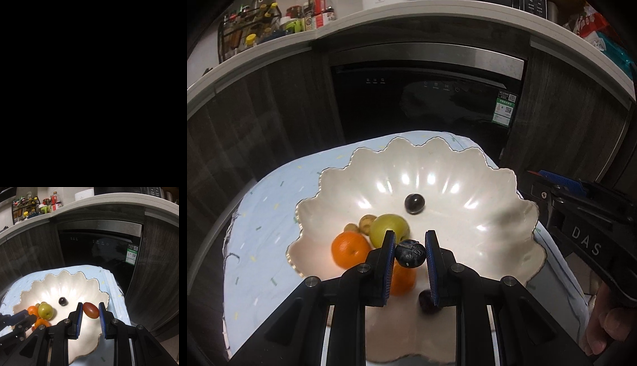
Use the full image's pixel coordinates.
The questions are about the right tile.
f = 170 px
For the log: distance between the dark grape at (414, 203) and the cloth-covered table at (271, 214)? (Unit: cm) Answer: Straight line: 26.4 cm.
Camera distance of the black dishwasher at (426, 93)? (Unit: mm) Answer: Estimated at 390 mm.
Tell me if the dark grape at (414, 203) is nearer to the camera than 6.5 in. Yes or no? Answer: no
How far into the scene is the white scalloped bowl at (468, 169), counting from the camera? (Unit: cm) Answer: The camera is 23.9 cm from the white scalloped bowl at (468, 169).
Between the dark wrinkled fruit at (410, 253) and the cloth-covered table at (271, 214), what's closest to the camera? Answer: Pretty sure it's the dark wrinkled fruit.
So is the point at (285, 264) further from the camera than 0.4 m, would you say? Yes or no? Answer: no
